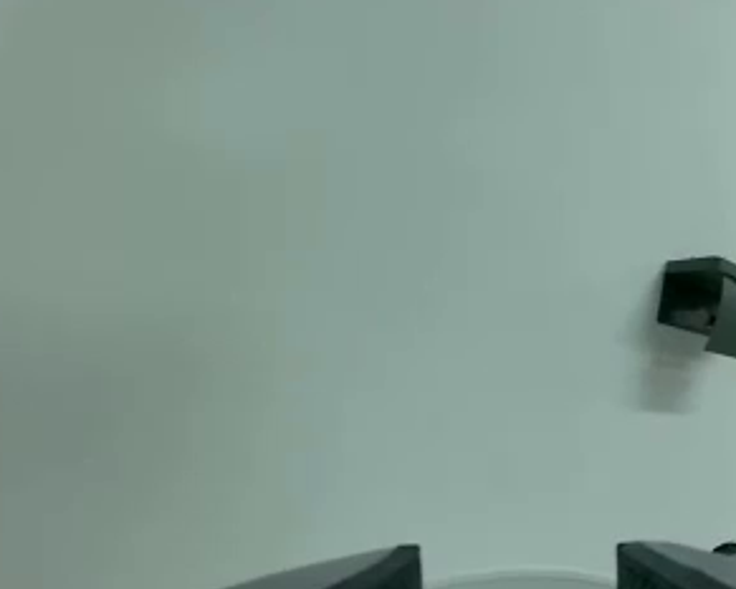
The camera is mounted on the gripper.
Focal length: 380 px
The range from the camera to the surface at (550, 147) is 46.9 centimetres.
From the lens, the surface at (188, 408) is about 45.3 centimetres away.
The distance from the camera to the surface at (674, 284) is 44.2 centimetres.
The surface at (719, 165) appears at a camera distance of 47.1 centimetres.
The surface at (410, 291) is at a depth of 46.0 centimetres.
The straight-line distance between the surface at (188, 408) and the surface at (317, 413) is 15.2 centimetres.
